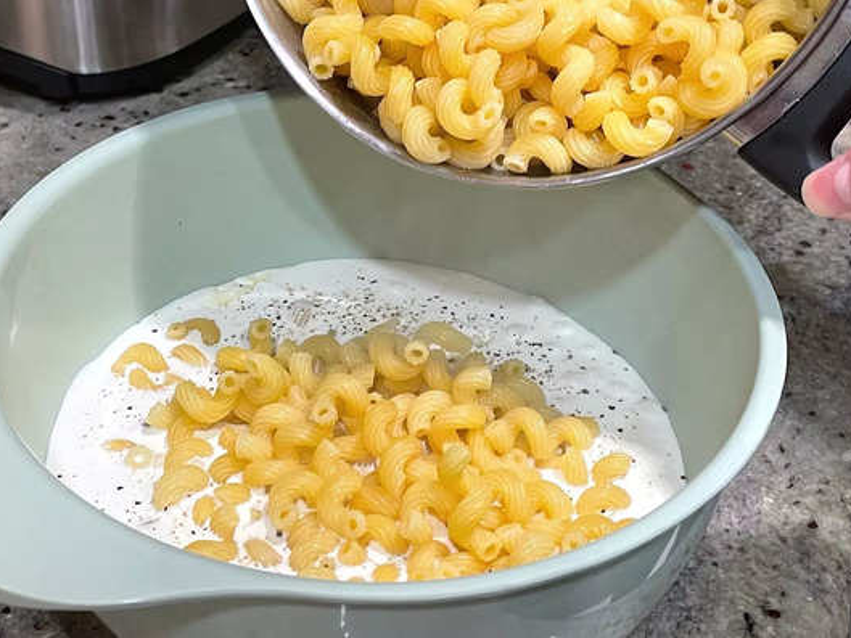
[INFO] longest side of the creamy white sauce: 20.7 cm.
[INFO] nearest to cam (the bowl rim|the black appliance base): The bowl rim.
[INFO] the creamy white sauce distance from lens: 68.0 cm.
